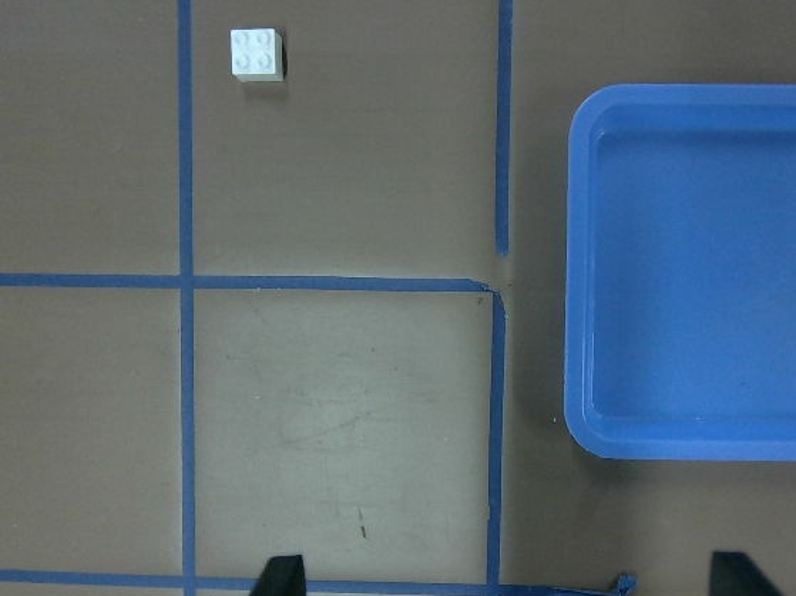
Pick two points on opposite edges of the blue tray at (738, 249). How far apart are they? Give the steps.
Actual span ≈ 26.3 cm
Edge pixels: (738, 86), (738, 458)
Span in the image = 458 - 86 = 372 px
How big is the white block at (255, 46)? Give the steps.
Actual span ≈ 3.6 cm
Edge pixels: (255, 28), (257, 80)
Span in the image = √((257 - 255)² + (80 - 28)²) = 52 px
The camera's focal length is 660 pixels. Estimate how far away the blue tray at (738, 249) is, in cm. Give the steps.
Distance = focal length · actual span / span in the image = 660 · 26.3 / 372 = 46.7 cm
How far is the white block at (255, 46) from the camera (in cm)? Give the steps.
Distance = focal length · actual span / span in the image = 660 · 3.6 / 52 = 45.7 cm
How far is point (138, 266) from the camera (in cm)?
50.9
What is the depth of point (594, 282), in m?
0.500
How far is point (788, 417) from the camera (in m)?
0.504
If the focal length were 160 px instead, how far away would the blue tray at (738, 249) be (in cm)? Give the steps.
Distance = focal length · actual span / span in the image = 160 · 26.3 / 372 = 11.3 cm
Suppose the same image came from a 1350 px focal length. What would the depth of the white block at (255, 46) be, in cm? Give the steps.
Distance = focal length · actual span / span in the image = 1350 · 3.6 / 52 = 93.5 cm
